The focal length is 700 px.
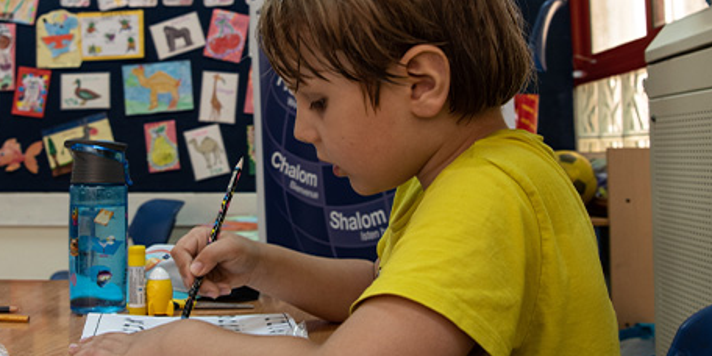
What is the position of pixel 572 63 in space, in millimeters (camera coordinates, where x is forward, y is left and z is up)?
(3224, -959, 514)

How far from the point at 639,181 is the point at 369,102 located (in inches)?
76.1

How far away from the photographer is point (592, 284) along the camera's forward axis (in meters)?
0.62

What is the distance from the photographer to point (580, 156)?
2509 millimetres

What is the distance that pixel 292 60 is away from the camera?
2.16 feet

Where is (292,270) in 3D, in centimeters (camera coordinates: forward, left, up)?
(91, 8, -12)

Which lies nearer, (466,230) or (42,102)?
(466,230)

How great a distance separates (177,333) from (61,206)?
2.70 metres

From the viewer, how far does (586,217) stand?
672mm

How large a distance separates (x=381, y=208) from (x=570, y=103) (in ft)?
7.12

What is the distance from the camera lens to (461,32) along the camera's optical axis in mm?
636

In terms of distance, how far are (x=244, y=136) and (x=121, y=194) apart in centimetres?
213

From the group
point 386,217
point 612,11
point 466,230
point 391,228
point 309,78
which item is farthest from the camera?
point 612,11

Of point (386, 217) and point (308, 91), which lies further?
point (386, 217)

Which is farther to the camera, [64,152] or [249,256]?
[64,152]

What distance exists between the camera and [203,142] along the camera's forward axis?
310 centimetres

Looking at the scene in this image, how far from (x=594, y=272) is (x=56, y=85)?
291 centimetres

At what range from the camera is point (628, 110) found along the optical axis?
9.18 ft

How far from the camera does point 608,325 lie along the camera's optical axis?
64cm

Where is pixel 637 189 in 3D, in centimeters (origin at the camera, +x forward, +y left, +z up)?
(236, -90, -4)

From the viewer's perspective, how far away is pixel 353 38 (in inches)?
24.0

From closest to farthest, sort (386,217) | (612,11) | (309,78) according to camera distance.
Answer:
(309,78) < (386,217) < (612,11)

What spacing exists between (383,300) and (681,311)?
90 cm
